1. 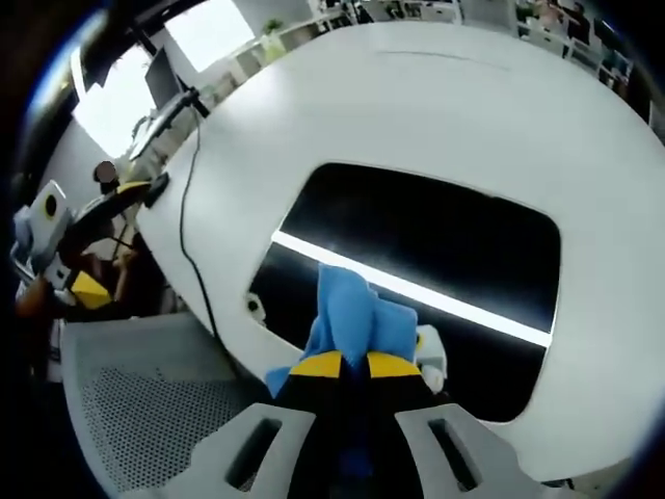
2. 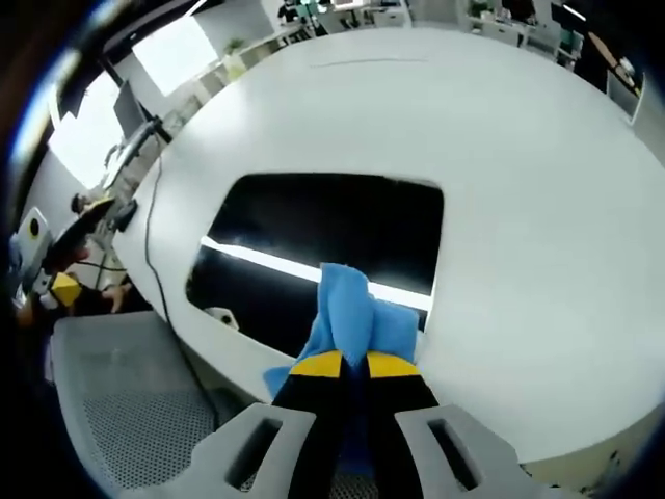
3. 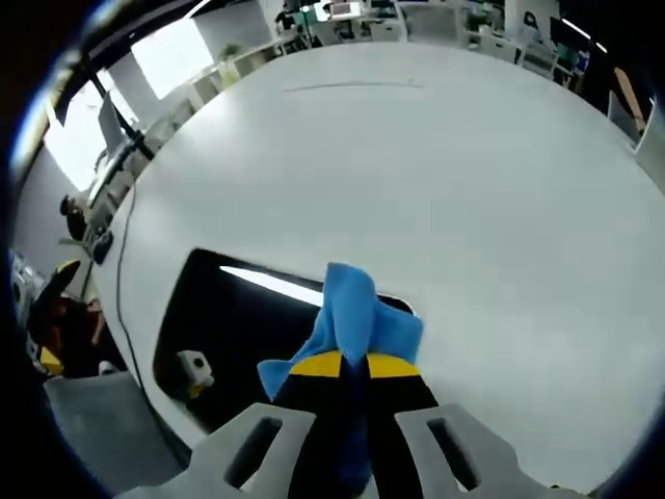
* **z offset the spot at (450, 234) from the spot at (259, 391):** 3cm
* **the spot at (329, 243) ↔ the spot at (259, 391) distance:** 12cm
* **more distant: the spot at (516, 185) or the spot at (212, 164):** the spot at (212, 164)
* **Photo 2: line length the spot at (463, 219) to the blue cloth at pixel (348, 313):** 11cm
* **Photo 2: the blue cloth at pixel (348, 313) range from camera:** 11cm
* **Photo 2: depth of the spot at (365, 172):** 19cm
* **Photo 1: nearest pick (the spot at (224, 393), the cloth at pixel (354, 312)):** the cloth at pixel (354, 312)
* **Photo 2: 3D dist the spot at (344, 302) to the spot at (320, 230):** 8cm
